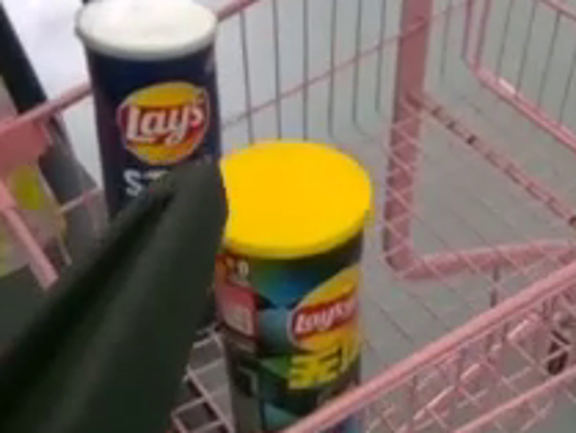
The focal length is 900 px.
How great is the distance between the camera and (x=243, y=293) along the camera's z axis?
0.391 m

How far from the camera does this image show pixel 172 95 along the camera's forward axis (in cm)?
50.7

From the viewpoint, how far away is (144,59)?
1.612 feet

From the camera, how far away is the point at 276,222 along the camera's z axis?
378 mm

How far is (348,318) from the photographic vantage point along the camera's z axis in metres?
0.405

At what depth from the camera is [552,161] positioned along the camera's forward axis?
147.1 cm

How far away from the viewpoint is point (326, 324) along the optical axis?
39.9 centimetres

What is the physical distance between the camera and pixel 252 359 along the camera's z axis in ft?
1.367

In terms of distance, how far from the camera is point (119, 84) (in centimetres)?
50.0
